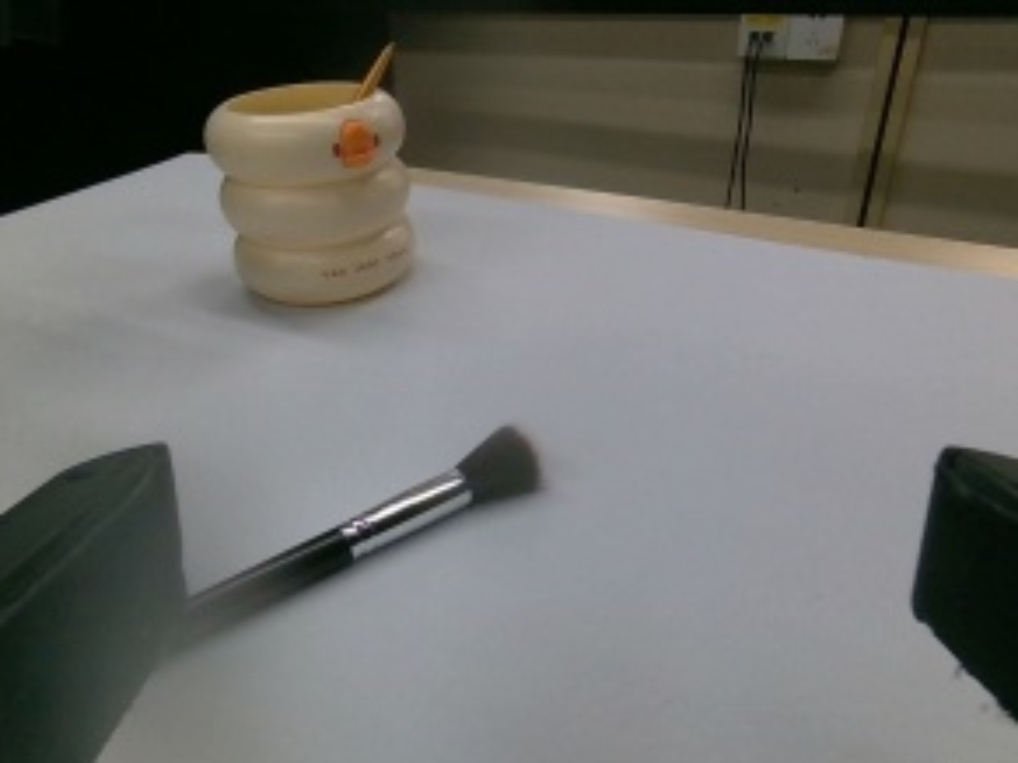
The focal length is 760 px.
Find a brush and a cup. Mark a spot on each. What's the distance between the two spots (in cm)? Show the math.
Brush: pixel (498, 474), depth ≈ 26.4 cm
Cup: pixel (302, 141), depth ≈ 35.7 cm
Difference across the image ≈ 17.4 cm
Depth difference = 35.7 - 26.4 = 9.3 cm
Distance = √(difference across the image² + depth difference²) = √(17.4² + 9.3²) = 19.7 cm
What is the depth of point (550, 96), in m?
1.60
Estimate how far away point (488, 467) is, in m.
0.26
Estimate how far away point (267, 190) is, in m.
0.37
